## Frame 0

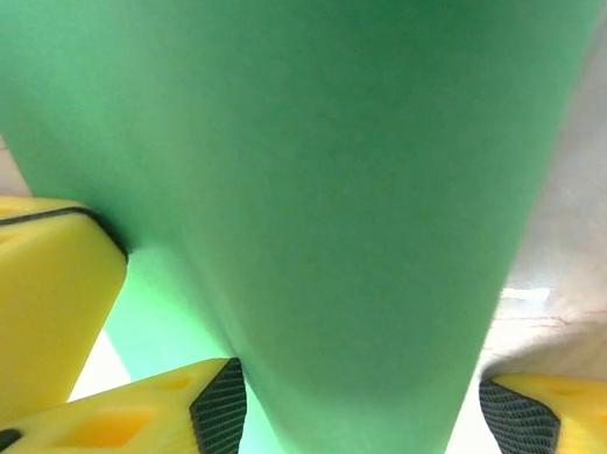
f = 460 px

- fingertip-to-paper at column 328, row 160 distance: 0.05 m.
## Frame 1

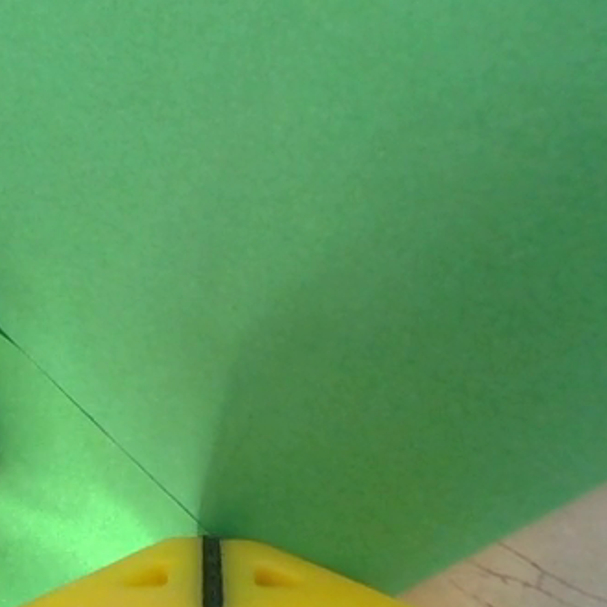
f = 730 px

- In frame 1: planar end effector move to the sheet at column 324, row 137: Right: 0.01 m, then up: 0.06 m.
